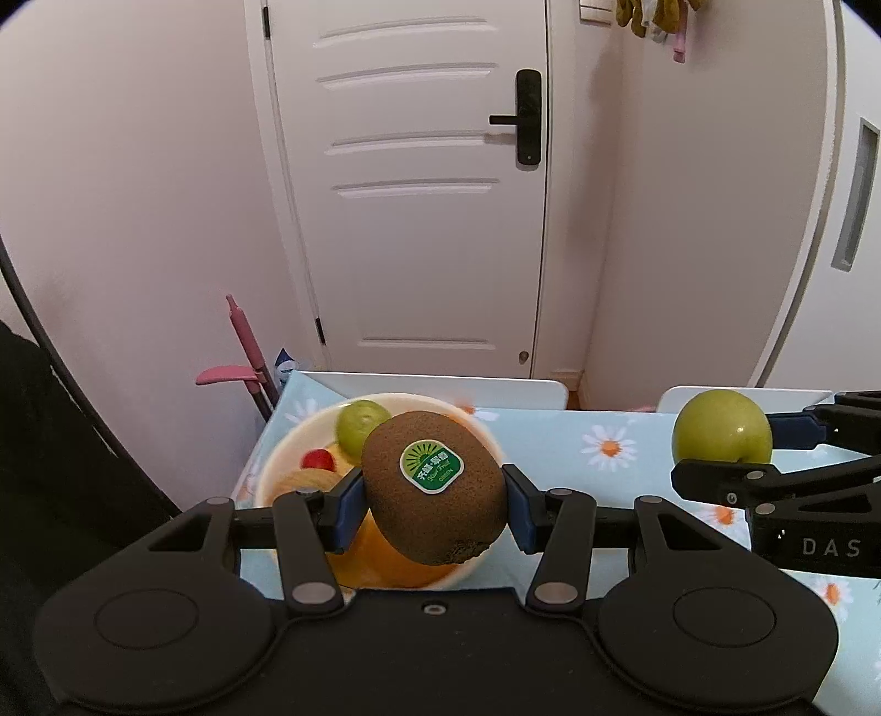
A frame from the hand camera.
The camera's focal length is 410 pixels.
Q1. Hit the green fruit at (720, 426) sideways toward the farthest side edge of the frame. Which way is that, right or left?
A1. Left.

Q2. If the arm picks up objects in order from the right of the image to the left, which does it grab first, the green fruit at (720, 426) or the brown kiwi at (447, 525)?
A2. The green fruit.

